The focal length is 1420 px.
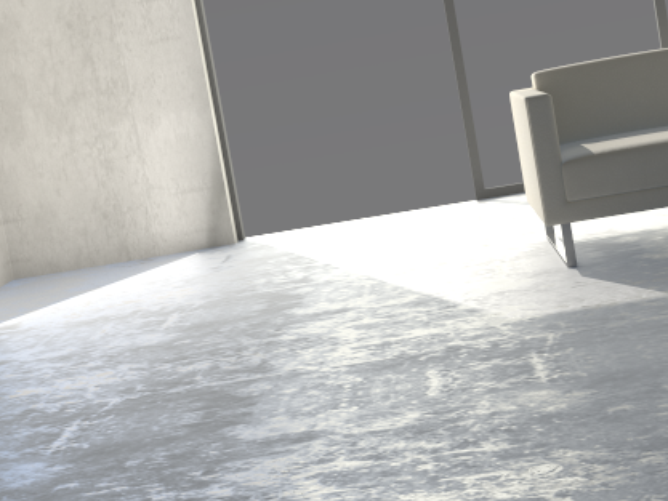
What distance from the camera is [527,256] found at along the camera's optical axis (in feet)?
17.2

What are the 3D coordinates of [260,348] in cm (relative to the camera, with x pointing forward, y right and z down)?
(435, -23, 30)

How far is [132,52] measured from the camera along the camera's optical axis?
7.20m

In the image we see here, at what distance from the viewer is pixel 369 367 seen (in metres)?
3.82

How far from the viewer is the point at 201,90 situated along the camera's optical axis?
23.6 ft

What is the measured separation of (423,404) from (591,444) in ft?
1.98

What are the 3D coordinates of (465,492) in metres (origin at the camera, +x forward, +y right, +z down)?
(2.62, 0.24, 0.44)

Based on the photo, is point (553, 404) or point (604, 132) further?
point (604, 132)

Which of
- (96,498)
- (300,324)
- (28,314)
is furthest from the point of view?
(28,314)

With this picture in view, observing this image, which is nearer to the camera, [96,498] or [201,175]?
[96,498]

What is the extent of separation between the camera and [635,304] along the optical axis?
13.3ft

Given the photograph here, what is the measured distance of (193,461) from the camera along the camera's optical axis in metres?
3.15

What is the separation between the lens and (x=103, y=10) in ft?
23.6

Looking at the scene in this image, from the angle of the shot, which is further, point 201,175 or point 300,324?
point 201,175

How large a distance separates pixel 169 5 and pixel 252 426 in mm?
4183

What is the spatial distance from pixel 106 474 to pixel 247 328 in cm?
160

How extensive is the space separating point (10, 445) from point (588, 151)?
2.25 metres

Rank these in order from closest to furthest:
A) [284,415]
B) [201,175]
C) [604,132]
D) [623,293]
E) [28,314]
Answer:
[284,415] → [623,293] → [604,132] → [28,314] → [201,175]

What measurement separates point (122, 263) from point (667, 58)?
3155 millimetres

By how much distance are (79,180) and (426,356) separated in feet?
12.7

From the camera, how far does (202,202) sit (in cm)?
729

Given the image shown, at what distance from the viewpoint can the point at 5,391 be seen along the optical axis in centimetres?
434

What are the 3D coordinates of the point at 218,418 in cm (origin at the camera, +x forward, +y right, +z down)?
(352, -29, 42)
